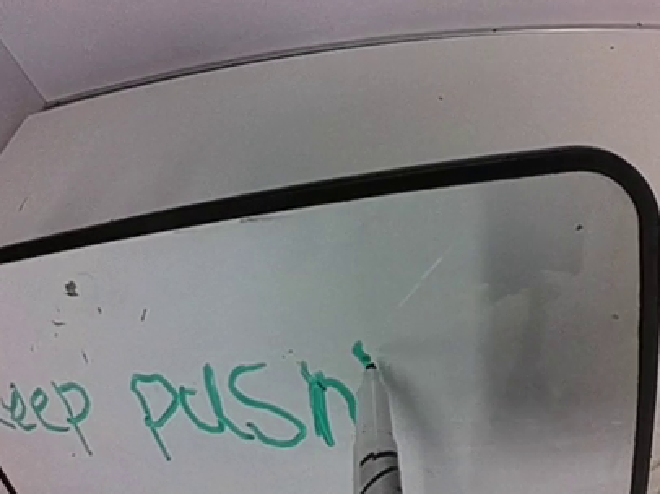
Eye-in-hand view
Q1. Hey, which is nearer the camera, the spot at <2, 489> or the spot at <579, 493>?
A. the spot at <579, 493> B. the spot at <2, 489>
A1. A

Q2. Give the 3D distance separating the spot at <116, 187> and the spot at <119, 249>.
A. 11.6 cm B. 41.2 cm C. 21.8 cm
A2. B

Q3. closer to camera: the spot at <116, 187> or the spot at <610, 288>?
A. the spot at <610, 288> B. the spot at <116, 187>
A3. A

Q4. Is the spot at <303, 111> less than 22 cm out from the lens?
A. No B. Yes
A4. A

